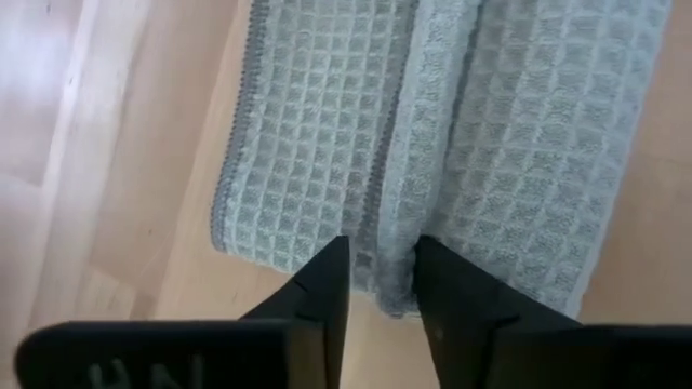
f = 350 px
- How far does the camera sit from the point at (555, 124)?
- 10.2 cm
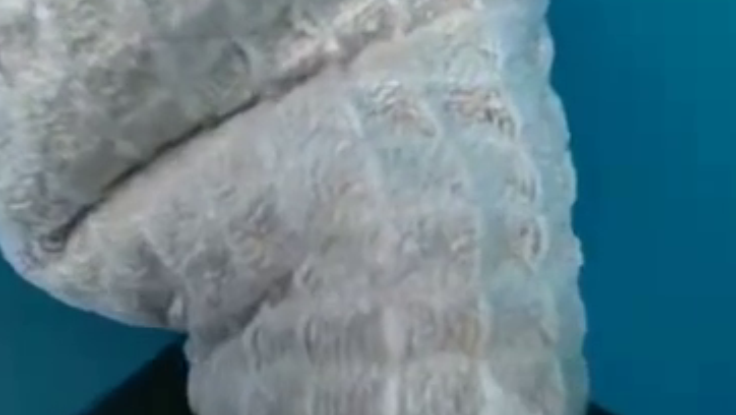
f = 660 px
- How far does the camera sit from the point at (669, 308)?
- 14.3 cm
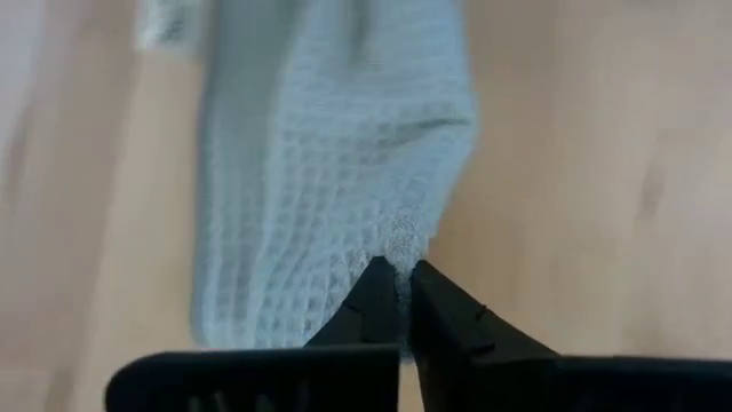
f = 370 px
- How far does the camera sit from the point at (261, 17)?
- 16.6 cm
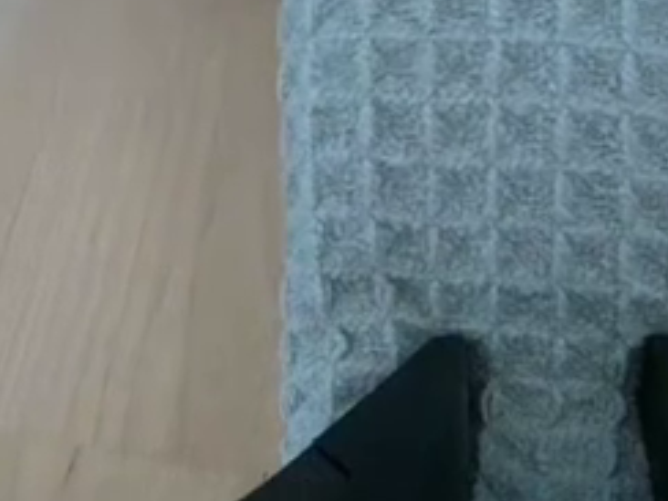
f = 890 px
- How far does the camera sit from the point at (255, 253)?
- 13.5 cm
